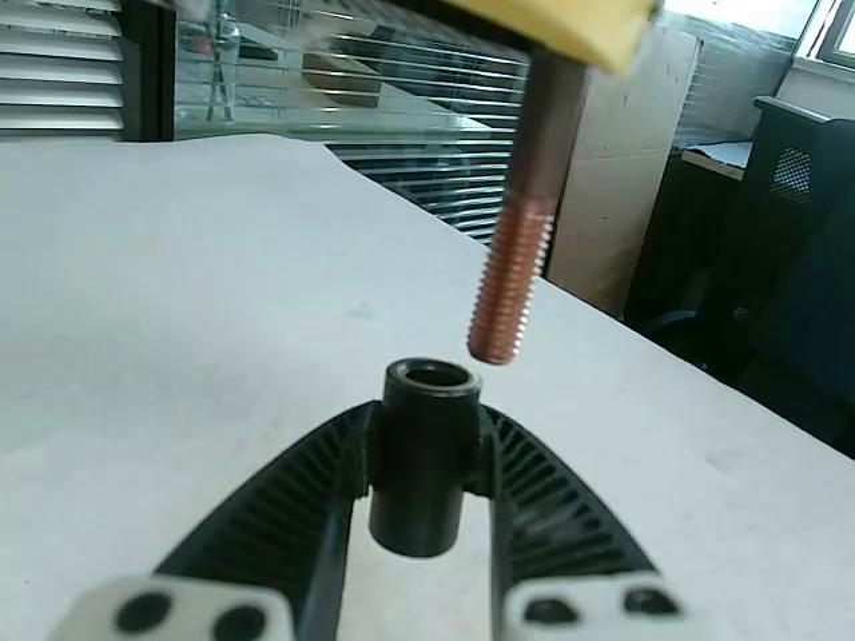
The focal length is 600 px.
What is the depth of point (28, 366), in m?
0.303
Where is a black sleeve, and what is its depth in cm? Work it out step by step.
Position in the image: (425, 469)
Edges: (424, 358), (424, 557)
Size in the image = 557 − 358 = 199 px
Actual size ≈ 4.2 cm
Depth = focal length × actual size ÷ size in the image = 600 × 4.2 ÷ 199 = 12.7 cm
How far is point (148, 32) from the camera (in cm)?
67.5
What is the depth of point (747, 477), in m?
0.366
